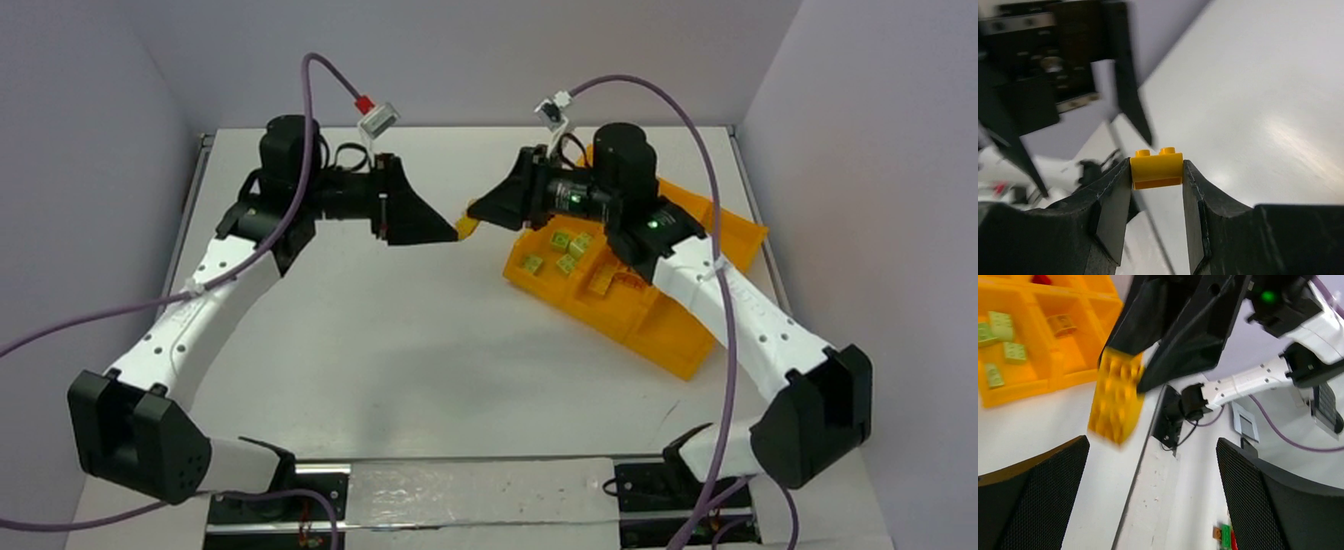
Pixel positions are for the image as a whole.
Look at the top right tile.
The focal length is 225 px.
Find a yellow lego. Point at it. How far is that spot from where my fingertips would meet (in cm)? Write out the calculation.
Where the fingertips would meet: pixel (1157, 164), depth ≈ 14.9 cm
Yellow lego: pixel (1156, 167), depth ≈ 13.5 cm
Ahead = object depth - fingertip depth = 13.5 - 14.9 = -1.4 cm
Right of the fingertips ≈ 0.0 cm
Down from the fingertips ≈ 0.0 cm
Straight-line distance = √(ahead² + right² + down²) = √((-1.4)² + 0.0² + 0.0²) = 1.4 cm
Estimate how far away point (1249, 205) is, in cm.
39.9
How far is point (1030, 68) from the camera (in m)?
0.18
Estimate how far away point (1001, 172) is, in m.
0.43
